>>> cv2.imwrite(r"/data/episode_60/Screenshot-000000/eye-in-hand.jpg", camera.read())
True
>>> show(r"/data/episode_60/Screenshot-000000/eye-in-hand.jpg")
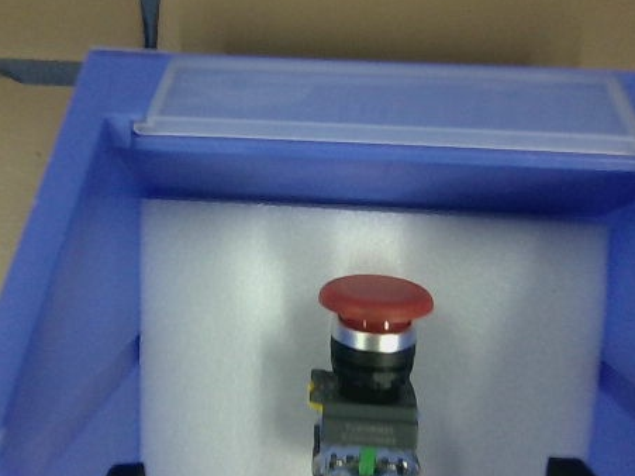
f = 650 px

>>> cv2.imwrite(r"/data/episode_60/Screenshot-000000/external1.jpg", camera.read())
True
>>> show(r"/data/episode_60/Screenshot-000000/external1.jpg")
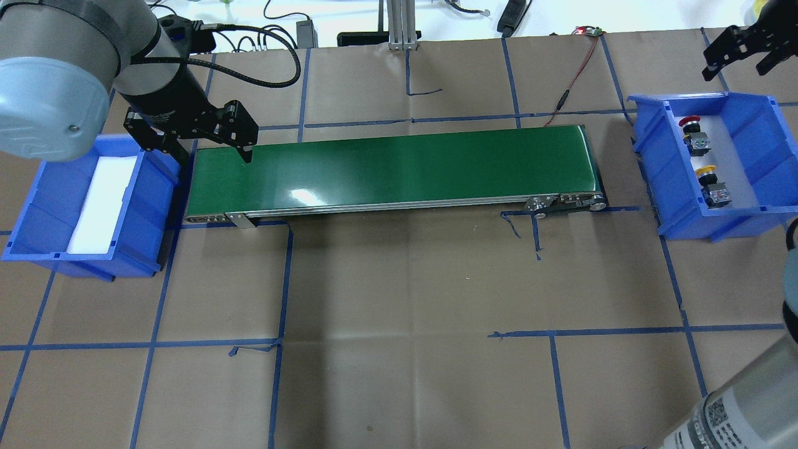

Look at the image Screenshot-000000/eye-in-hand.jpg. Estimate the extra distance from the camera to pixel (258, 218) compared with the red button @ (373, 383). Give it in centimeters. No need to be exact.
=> Just about 4 centimetres.
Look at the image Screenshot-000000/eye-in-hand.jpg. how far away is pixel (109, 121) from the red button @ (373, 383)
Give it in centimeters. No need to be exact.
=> Approximately 12 centimetres.
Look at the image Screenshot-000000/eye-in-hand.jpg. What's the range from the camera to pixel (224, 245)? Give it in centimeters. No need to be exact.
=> Close to 25 centimetres.
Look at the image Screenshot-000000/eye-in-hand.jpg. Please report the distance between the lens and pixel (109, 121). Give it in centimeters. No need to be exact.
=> I'd say 20 centimetres.
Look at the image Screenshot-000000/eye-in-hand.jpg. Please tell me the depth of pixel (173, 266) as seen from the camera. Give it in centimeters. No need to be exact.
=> The depth is 25 centimetres.
